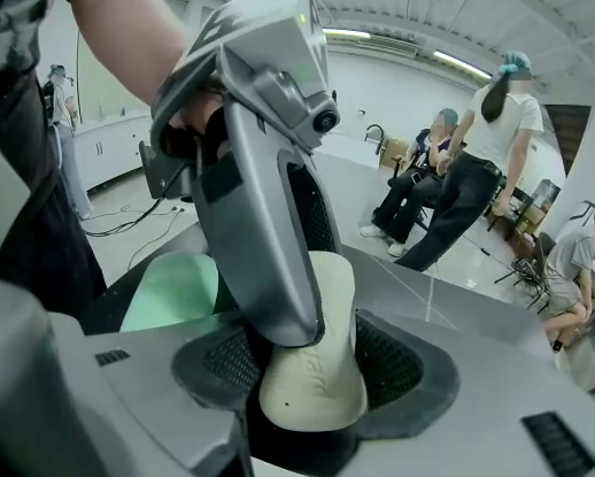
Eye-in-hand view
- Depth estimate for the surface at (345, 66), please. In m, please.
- I'd say 3.150 m.
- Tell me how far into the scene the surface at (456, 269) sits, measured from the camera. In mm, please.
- 1243 mm.
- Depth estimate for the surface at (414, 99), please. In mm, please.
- Somewhere near 2869 mm.
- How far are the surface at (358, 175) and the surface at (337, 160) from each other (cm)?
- Just about 21.6 cm.
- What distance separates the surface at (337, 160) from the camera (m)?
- Roughly 1.299 m.
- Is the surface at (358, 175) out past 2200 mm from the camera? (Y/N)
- N.
